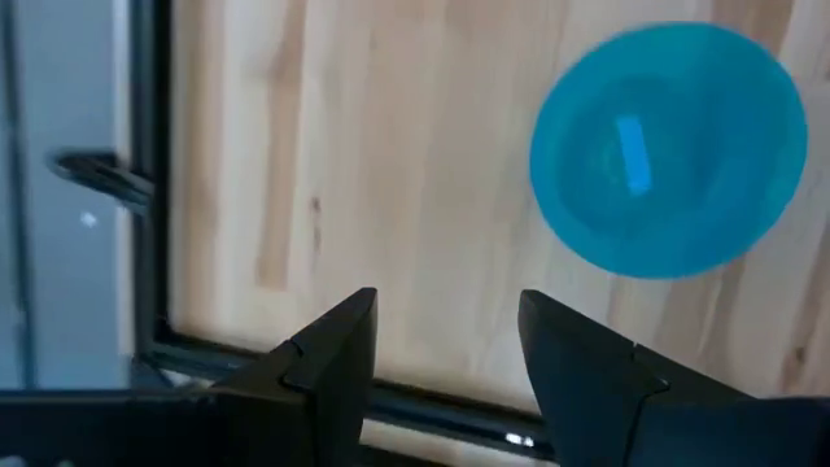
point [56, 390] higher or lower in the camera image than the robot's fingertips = lower
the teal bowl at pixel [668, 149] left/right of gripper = right
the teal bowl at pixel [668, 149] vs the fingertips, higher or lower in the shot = higher
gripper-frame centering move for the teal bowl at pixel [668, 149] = 13 centimetres to the right, then 2 centimetres up
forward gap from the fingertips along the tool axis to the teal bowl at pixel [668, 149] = 14 centimetres
